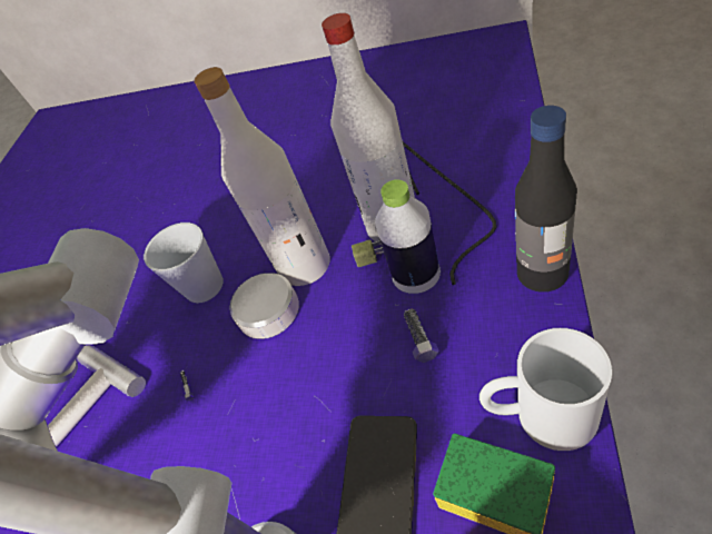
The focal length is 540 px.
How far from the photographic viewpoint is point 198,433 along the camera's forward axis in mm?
633

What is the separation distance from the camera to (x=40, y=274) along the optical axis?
14.00 inches

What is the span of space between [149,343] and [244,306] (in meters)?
0.156

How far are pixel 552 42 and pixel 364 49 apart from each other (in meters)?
1.732

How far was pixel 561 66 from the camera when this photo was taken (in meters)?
2.330

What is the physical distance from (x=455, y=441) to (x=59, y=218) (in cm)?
81.3

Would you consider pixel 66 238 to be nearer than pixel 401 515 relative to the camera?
Yes

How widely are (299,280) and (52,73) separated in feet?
2.823

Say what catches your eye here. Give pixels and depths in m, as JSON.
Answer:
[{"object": "bottle", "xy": [264, 186], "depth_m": 0.597}, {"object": "cup", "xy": [190, 274], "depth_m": 0.703}]

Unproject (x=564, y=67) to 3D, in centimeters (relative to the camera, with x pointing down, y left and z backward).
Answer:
(-85.7, -89.5, -232.0)

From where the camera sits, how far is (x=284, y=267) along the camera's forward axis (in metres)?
0.707

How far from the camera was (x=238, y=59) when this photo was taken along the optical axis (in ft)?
3.651

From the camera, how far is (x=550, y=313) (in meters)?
0.619

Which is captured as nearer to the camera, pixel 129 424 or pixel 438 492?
pixel 438 492

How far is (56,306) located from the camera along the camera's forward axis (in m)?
0.355

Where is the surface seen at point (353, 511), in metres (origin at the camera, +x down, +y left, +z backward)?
(0.239, 0.003, -0.530)

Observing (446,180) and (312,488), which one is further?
(446,180)

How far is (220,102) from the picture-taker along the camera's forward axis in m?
0.538
